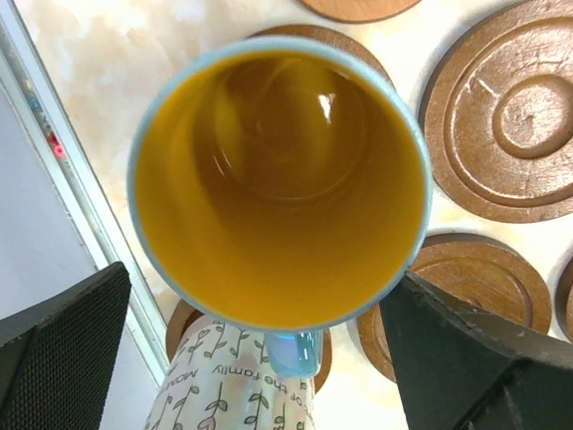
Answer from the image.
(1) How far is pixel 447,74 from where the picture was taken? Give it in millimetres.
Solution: 212 mm
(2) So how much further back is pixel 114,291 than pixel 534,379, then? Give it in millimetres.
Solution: 58 mm
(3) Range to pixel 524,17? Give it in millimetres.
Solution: 202 mm
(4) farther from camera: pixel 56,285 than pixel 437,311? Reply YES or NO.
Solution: YES
